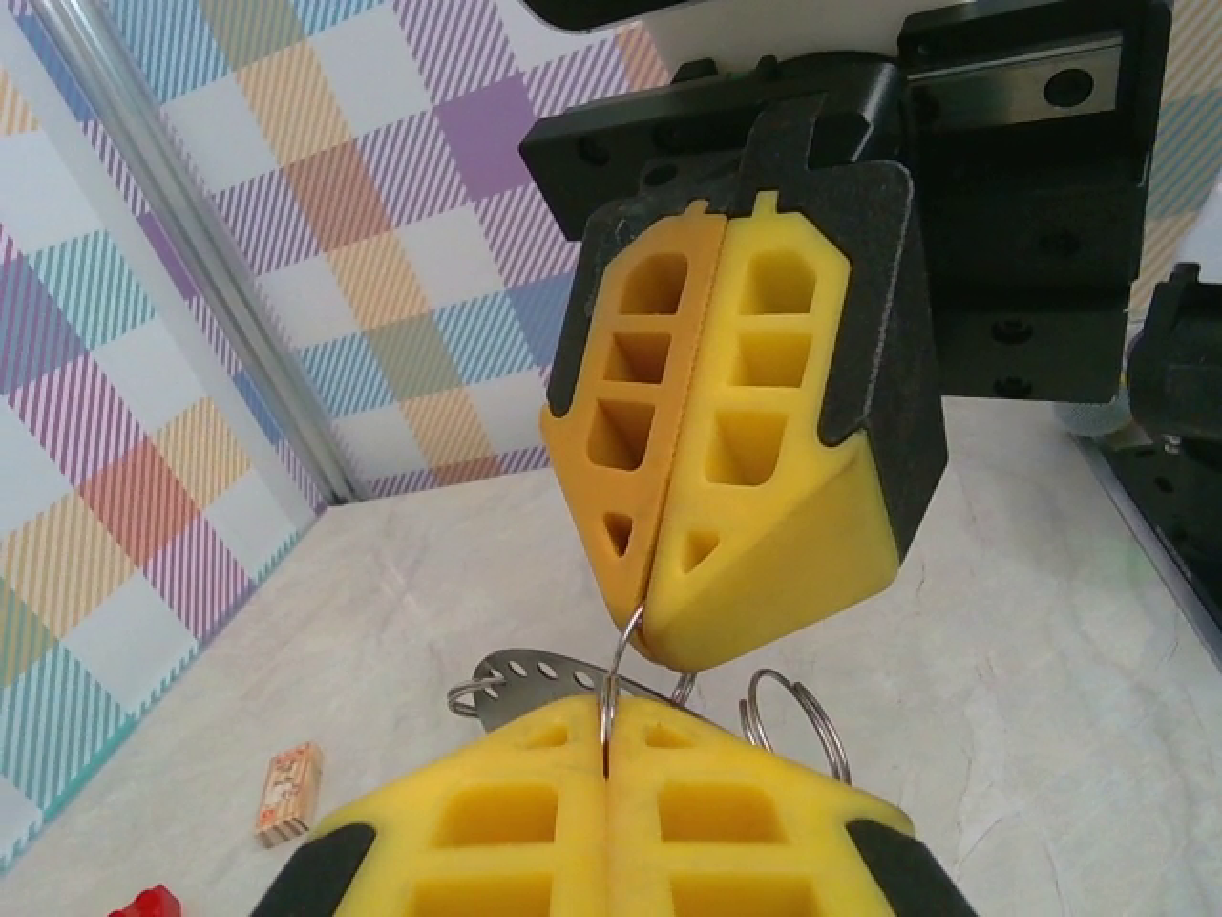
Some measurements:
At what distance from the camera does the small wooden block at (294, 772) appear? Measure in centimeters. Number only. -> 46.2
